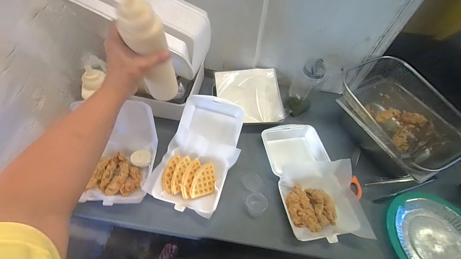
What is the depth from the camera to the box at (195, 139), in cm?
58.9
